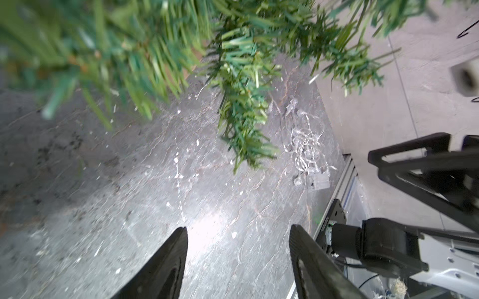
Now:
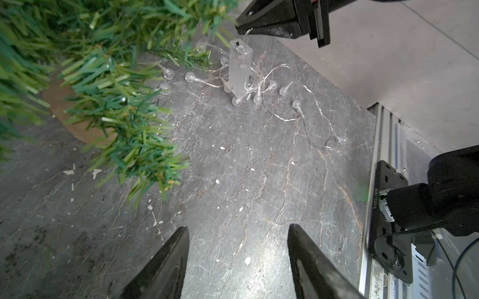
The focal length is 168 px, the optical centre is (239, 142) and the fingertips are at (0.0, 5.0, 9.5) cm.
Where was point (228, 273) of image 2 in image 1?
[218, 239]
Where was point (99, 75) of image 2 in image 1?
[243, 54]
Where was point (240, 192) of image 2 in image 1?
[244, 179]
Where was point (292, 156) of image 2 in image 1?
[286, 167]
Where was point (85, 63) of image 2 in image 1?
[237, 36]
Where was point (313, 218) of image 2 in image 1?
[284, 221]
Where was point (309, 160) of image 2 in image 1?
[296, 176]
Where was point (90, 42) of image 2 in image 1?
[244, 21]
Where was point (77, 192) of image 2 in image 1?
[118, 116]
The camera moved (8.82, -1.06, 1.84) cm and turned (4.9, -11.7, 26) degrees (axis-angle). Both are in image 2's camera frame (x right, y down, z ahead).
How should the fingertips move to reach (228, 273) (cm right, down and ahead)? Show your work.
In image 1: (218, 239)
Lens distortion: small
With the camera's turn undone = (218, 239) rotated by (-4.9, 11.7, -26) degrees = (303, 253)
Disparity in x = 303 - 228 = 75 px
Pixels from centre = 303 - 239 = 64 px
Depth = (focal length * move right - pixels from centre * move ahead) / disparity = (168 * 8.82 - 64 * 1.84) / 75 = (1481.76 - 117.76) / 75 = 1364 / 75 = 18.2 cm
Right of the camera ≈ -1.1 cm
Down from the camera ≈ 13.4 cm
Offset = (right, down, depth) - fingertips = (-1.1, 13.4, 18.2) - (0.0, 5.0, 9.5) = (-1.1, 8.4, 8.7) cm
Between the fingers? no
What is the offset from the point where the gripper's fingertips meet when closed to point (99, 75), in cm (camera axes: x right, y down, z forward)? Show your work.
In image 1: (243, 54)
Lens distortion: small
With the camera's turn undone = (243, 54) rotated by (-4.9, 11.7, -26) degrees = (241, 70)
Disparity in x = 241 - 99 = 142 px
Pixels from centre = 241 - 239 = 2 px
Depth = (focal length * move right - pixels from centre * move ahead) / disparity = (168 * 8.82 - 2 * 1.84) / 142 = (1481.76 - 3.68) / 142 = 1478.08 / 142 = 10.4 cm
Right of the camera ≈ -8.7 cm
Down from the camera ≈ -3.9 cm
Offset = (right, down, depth) - fingertips = (-8.7, -3.9, 10.4) - (0.0, 5.0, 9.5) = (-8.7, -8.9, 0.9) cm
Between the fingers? no
